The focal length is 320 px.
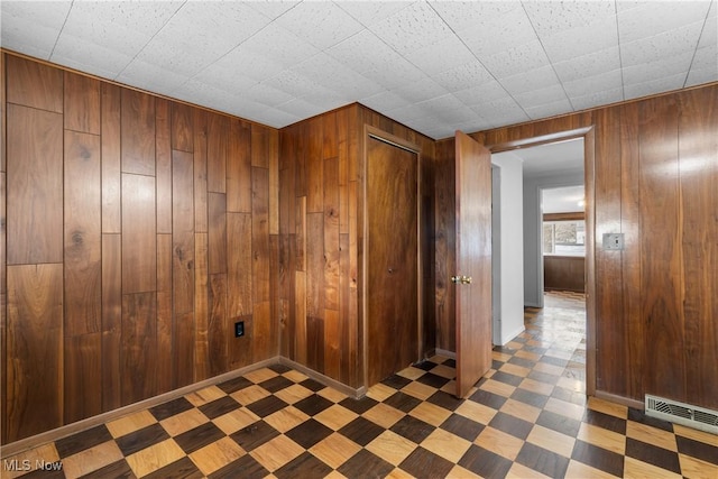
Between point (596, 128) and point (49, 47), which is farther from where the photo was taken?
point (596, 128)

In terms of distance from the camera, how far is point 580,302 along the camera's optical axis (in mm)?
6355

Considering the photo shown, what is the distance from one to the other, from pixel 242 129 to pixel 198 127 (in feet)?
1.42

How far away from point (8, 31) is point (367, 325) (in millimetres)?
2902

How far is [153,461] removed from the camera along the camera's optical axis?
1916 mm

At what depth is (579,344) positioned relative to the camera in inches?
154

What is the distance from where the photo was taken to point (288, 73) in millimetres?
2178

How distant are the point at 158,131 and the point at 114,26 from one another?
3.08ft

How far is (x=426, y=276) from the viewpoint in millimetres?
3613

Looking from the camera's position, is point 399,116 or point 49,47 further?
point 399,116

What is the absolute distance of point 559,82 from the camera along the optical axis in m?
2.26

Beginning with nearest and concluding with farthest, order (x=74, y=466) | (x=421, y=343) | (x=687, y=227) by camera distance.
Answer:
(x=74, y=466), (x=687, y=227), (x=421, y=343)

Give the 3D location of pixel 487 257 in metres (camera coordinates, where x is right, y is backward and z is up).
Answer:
(1.29, -3.24, -0.18)

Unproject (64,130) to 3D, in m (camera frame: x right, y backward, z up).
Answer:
(-1.95, -2.13, 0.72)

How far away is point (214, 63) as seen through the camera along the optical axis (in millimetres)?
2062

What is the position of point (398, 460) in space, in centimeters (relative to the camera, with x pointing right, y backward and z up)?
(24, -194, -133)

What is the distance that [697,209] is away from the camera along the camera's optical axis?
91.0 inches

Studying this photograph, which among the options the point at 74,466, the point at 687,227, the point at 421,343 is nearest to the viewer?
the point at 74,466

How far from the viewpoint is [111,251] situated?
7.59 ft

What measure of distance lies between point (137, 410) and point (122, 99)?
2314mm

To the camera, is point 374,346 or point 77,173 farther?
point 374,346

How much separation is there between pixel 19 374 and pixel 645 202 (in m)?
4.47

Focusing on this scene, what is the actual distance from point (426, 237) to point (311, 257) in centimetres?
134
